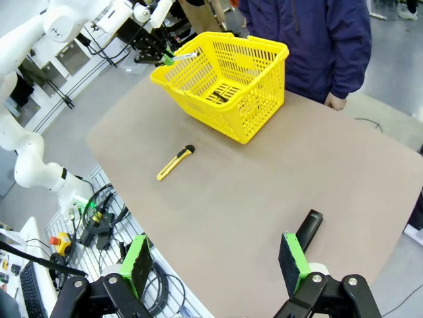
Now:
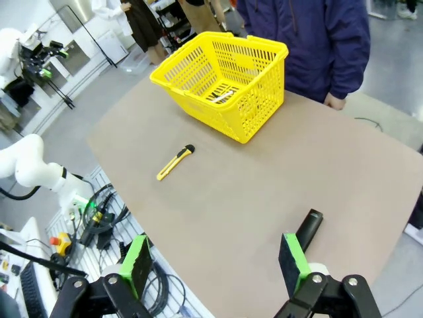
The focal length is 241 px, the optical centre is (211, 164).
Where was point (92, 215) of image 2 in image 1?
[92, 215]
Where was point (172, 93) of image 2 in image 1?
[172, 93]
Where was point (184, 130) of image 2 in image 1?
[184, 130]
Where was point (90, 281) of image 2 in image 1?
[90, 281]
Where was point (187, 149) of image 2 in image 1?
[187, 149]
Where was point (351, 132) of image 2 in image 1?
[352, 133]
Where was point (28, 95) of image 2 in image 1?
[27, 94]
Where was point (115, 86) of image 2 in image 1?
[115, 86]
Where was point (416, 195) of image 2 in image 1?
[416, 195]
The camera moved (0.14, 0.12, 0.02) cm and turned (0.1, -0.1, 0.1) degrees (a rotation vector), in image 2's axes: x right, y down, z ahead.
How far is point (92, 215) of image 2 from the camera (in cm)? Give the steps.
Match in image 1: (92, 215)
Lens distortion: too large to triangulate
Depth by eye: about 89.4 cm
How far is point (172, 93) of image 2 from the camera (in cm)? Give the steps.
Match in image 1: (172, 93)
Lens distortion: small
Without the rotation = (172, 93) rotated by (-0.1, 0.1, -0.1) degrees = (172, 94)
Parallax in y = 94 - 93 = 1 px, too small to triangulate
Depth by eye: about 68.0 cm
